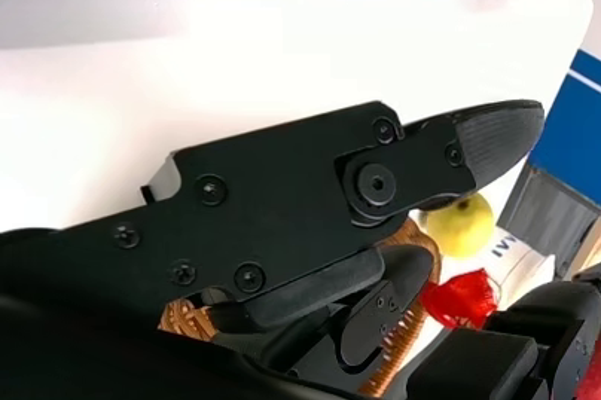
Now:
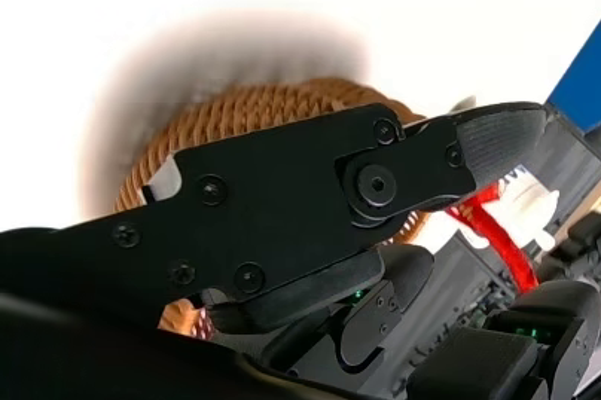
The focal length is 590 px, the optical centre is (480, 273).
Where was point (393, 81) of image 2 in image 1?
hidden
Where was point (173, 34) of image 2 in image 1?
[117, 181]
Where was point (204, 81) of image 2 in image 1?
hidden
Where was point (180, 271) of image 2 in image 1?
on the gripper
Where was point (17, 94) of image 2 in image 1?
out of view
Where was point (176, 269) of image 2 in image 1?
on the gripper
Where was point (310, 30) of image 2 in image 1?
hidden
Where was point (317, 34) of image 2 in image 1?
hidden
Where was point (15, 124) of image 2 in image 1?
out of view
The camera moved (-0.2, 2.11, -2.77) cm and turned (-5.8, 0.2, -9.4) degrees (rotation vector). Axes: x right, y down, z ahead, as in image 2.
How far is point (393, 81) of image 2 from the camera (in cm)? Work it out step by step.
Match in image 1: hidden, so can't triangulate
Estimated depth ≈ 42.7 cm
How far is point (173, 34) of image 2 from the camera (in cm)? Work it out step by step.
Match in image 1: (117, 181)
Lens distortion: small
Corrected for the turn = (117, 181) rotated by (5.8, -0.2, 9.4) degrees = (130, 58)
Disparity in x = 130 - 173 = -43 px
Pixels from centre = 130 - 480 = -350 px
Depth = (focal length × move right - pixels from centre × move ahead) / disparity = (590 × (-0.2) - (-350) × (-2.77)) / (-43) = (-118 - 969.5) / (-43) = -1087.5 / (-43) = 25.3 cm
